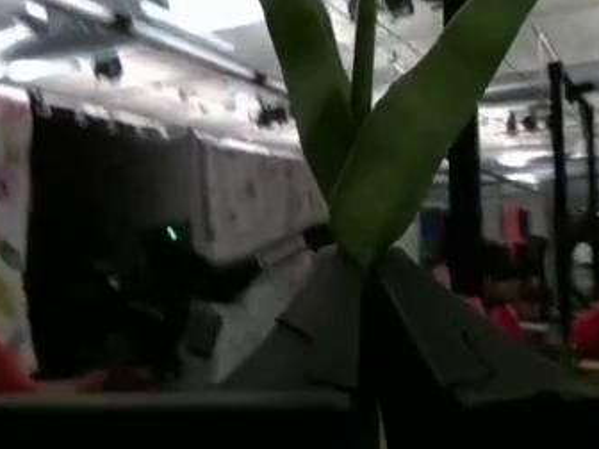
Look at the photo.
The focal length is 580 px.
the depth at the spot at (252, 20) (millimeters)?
The camera is 3049 millimeters from the spot at (252, 20).
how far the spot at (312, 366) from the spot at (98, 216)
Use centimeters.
It's about 214.8 centimeters.
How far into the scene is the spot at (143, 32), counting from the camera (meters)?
Depth: 2.702 meters.
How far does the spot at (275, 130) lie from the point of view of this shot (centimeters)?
447.1 centimeters or so.
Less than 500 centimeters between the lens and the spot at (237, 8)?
Yes
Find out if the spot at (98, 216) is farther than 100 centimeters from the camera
Yes
